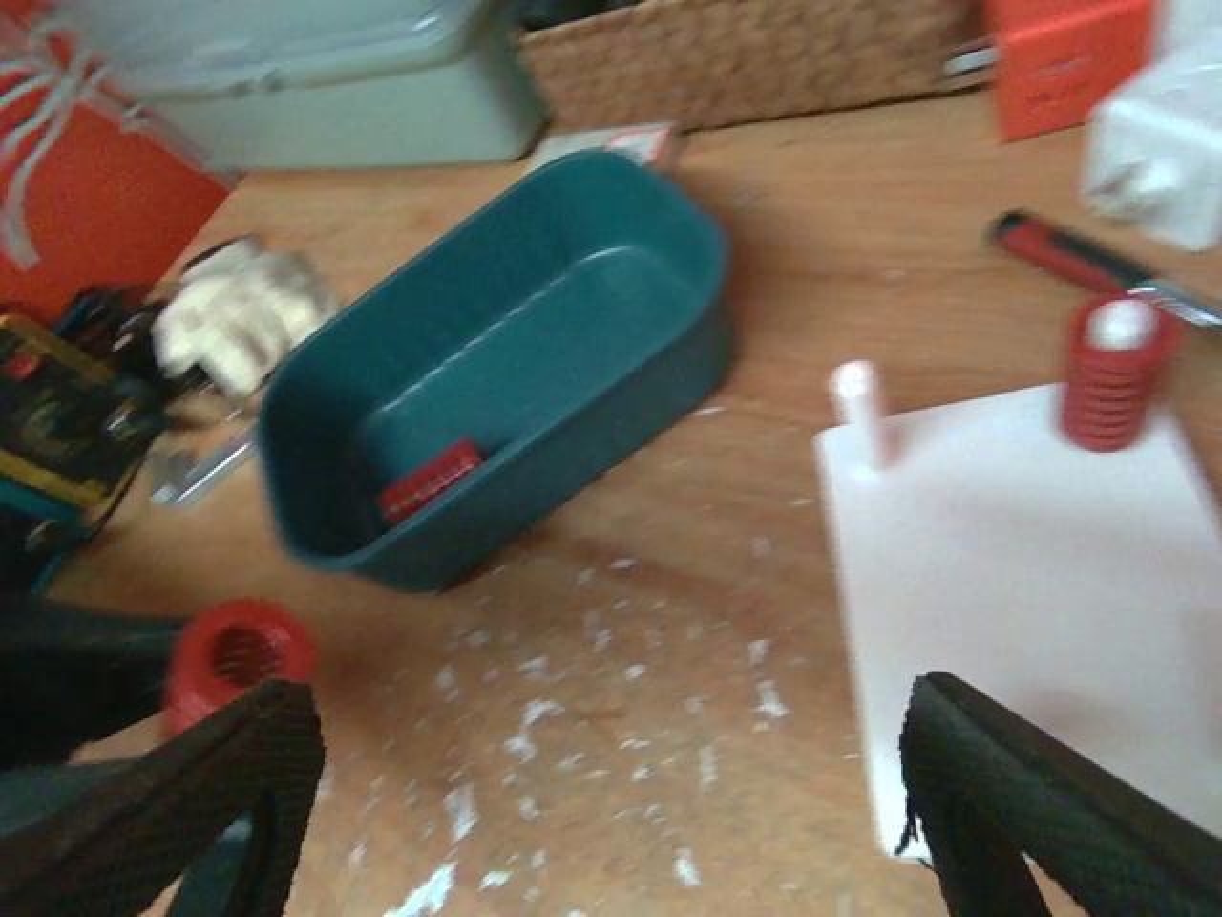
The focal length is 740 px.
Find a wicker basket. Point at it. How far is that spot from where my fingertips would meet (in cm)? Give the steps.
Where the fingertips would meet: at (611, 710), depth ~ 9.6 cm
Wicker basket: at (690, 62), depth ~ 42.0 cm
Ahead = object depth - fingertip depth = 42.0 - 9.6 = 32.4 cm
Right of the fingertips ~ 4.8 cm
Down from the fingertips ~ -25.7 cm
Distance = sqrt(ahead**2 + right**2 + down**2) = sqrt(32.4**2 + 4.8**2 + (-25.7)**2) = 41.6 cm
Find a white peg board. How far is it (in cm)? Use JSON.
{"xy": [1028, 564], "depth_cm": 25.3}
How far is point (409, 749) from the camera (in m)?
0.329
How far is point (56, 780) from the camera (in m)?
0.163
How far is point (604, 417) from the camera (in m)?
0.320
